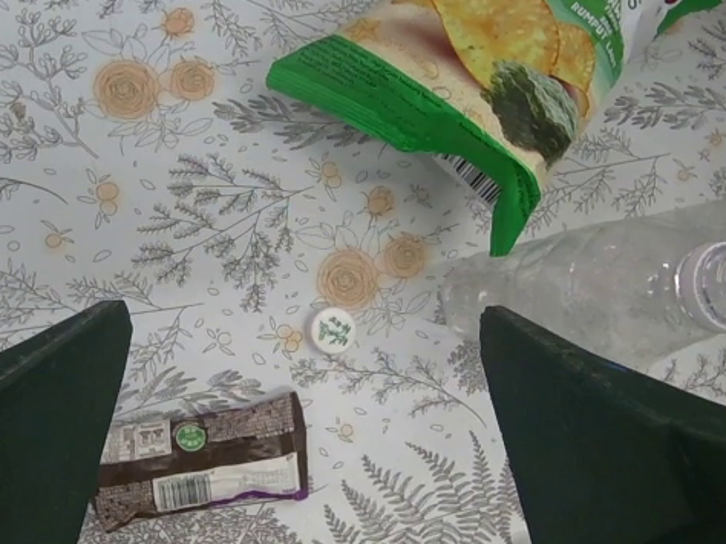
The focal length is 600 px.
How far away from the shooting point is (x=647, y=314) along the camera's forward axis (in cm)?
23.4

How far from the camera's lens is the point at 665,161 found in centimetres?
45.4

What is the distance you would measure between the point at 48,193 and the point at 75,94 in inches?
2.52

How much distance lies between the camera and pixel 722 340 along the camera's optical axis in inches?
17.87

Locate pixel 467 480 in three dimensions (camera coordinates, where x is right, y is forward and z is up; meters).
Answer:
(0.066, 0.394, -0.132)

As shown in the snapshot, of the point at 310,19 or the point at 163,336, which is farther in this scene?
the point at 310,19

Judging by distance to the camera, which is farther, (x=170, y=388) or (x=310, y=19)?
(x=310, y=19)

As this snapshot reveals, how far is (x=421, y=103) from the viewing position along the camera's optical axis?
0.305 meters

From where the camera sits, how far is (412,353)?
1.284 ft

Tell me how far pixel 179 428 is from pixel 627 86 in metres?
0.390

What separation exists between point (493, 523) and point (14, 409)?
363 millimetres

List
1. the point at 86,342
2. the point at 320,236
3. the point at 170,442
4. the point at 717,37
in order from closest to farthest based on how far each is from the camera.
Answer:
the point at 86,342 → the point at 170,442 → the point at 320,236 → the point at 717,37

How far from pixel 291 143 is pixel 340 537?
24.5 centimetres

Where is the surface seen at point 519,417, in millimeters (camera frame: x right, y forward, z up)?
(33, 133, -31)

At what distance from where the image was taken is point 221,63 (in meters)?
0.373

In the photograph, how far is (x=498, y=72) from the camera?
1.003ft

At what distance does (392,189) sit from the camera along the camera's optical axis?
39.7 centimetres

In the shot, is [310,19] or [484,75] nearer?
[484,75]

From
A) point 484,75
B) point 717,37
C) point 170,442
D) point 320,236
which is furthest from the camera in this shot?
point 717,37

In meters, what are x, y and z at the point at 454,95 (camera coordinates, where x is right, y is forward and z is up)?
(0.045, 0.301, 0.088)

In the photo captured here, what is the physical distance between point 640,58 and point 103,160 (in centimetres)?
39.0

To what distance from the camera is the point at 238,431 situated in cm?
34.3

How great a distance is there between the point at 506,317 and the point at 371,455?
0.862 ft
